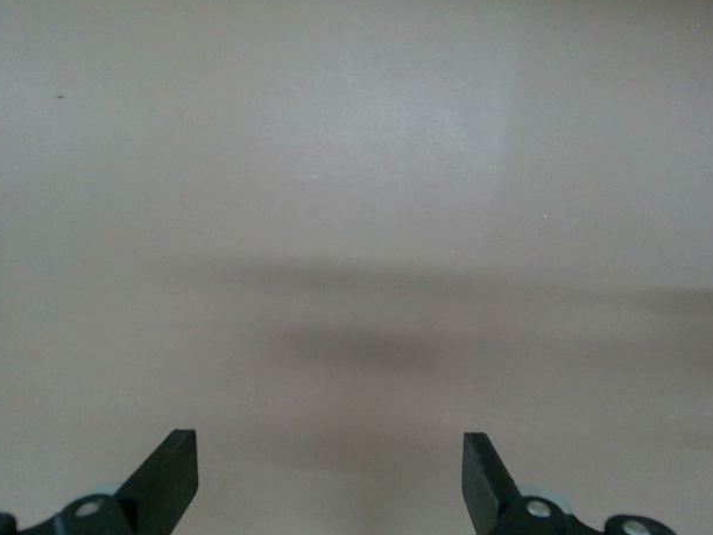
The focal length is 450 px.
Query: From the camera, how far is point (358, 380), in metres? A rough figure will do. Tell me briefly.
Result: Measured from the camera, point (358, 380) is 0.56 m away.
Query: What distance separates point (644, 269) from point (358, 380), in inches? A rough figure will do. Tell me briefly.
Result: Between point (644, 269) and point (358, 380), the distance is 14 in.
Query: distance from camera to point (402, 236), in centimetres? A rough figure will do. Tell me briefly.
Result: Point (402, 236) lies at roughly 53 cm from the camera.
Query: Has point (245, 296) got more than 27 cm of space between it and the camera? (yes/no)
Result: Yes.
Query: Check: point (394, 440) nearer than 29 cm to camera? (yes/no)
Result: No.
